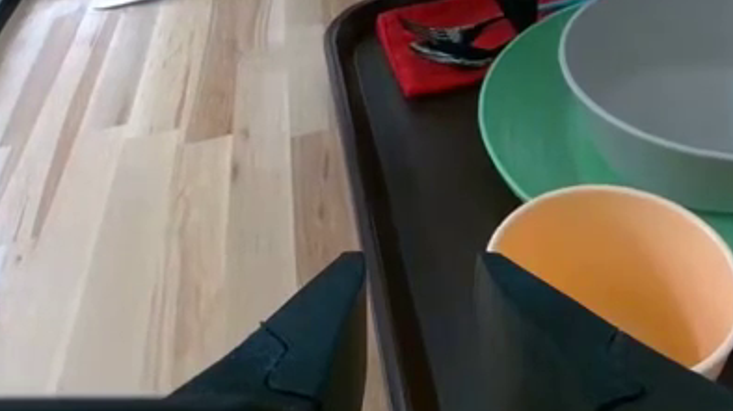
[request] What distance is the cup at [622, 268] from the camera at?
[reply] 25.2 cm
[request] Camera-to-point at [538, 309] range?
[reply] 8.1 cm
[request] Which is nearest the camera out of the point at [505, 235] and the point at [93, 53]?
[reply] the point at [505, 235]
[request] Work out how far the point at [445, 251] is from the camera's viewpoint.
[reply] 34.5 cm
